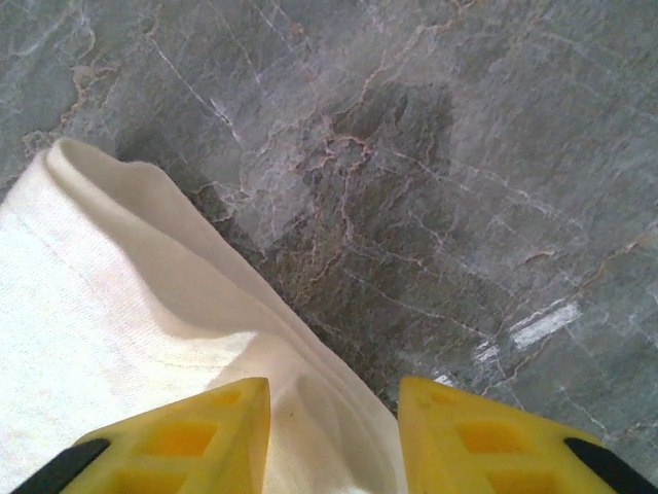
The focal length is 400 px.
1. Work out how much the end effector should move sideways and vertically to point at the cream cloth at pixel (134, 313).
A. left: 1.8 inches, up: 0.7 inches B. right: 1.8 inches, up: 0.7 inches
A.
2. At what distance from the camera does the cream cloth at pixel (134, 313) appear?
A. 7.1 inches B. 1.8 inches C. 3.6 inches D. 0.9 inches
C.
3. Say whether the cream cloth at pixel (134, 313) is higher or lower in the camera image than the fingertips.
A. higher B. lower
A.
